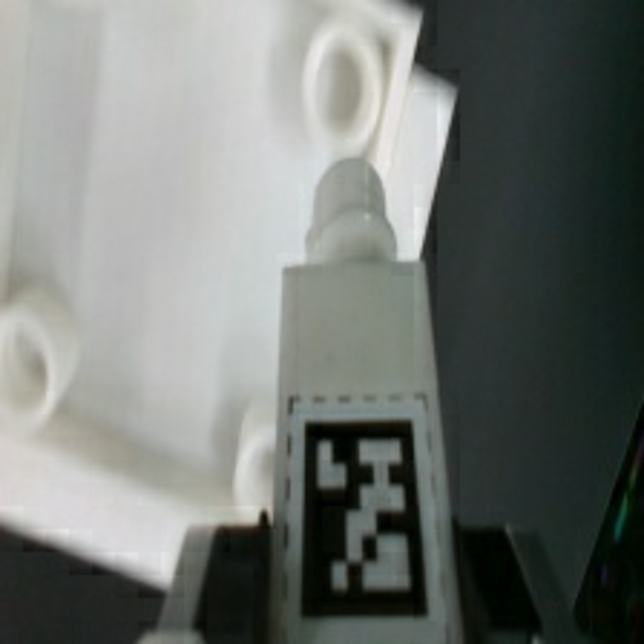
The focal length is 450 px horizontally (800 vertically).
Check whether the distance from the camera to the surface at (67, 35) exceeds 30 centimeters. no
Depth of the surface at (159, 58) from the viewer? ~20.9 centimeters
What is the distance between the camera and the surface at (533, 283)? ~24.1 centimeters
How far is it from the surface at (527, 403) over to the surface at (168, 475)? ~19.5 centimeters
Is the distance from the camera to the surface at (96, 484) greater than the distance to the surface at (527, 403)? no
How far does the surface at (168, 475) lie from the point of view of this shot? ~23.2 centimeters
